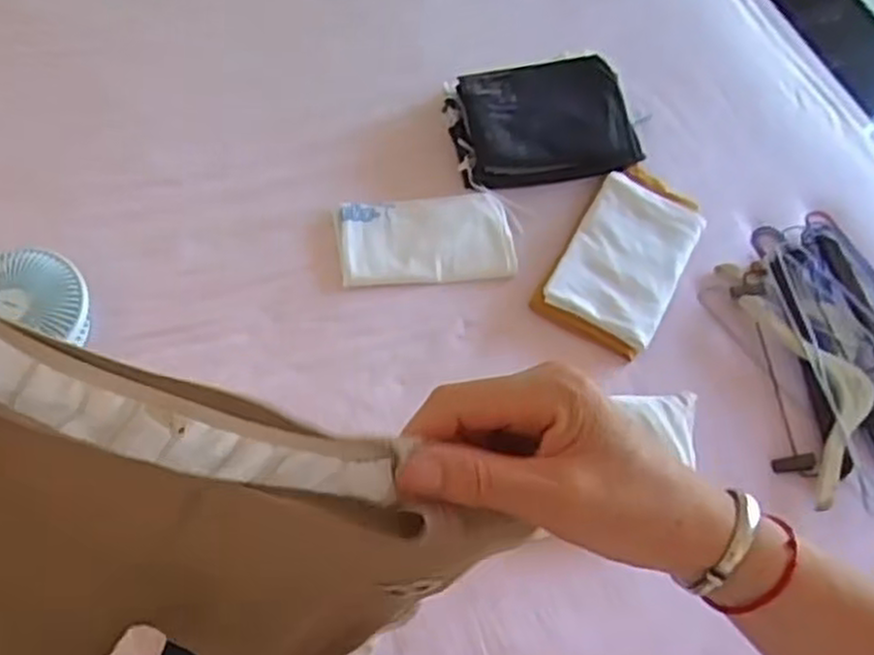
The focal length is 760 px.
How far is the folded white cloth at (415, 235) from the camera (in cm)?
108.0
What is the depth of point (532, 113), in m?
1.104
